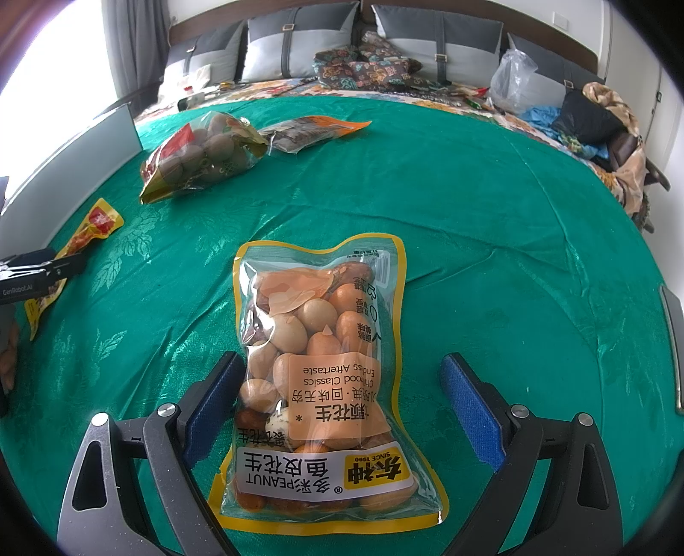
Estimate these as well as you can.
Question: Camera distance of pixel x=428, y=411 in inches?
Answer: 4.0 inches

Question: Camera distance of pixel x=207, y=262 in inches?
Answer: 6.3 inches

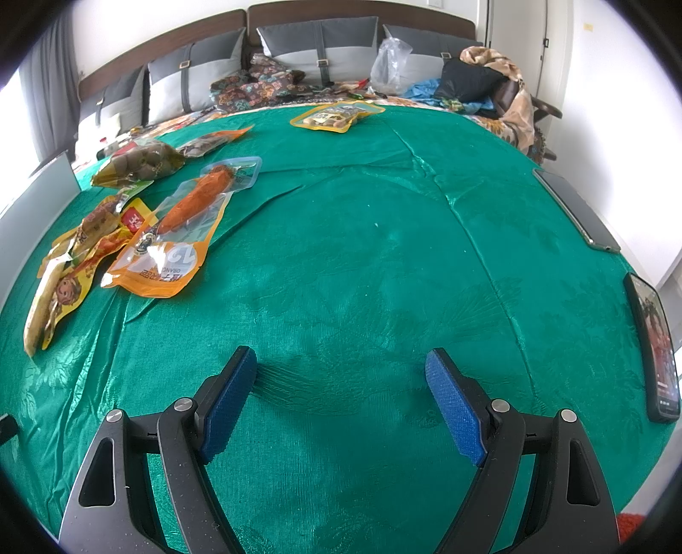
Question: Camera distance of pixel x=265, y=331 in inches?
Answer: 5.0 inches

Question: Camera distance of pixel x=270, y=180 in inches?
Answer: 9.0 inches

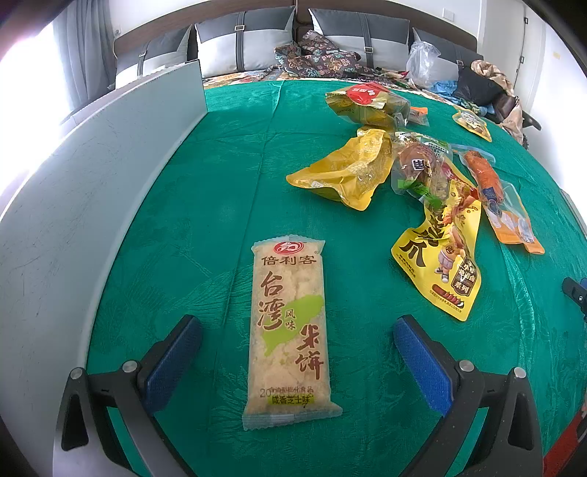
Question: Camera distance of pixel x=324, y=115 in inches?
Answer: 10.7 inches

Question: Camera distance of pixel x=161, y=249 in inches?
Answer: 5.5 inches

